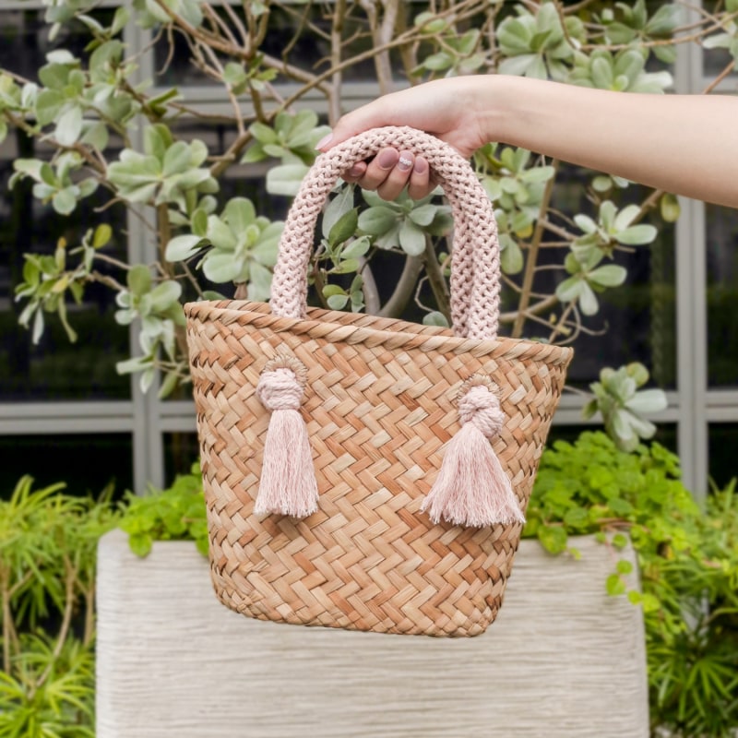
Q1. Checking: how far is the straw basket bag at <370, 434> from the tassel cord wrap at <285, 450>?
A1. about 2.5 inches

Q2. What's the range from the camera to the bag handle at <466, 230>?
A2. about 41.2 inches

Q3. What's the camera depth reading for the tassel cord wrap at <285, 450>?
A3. about 36.9 inches

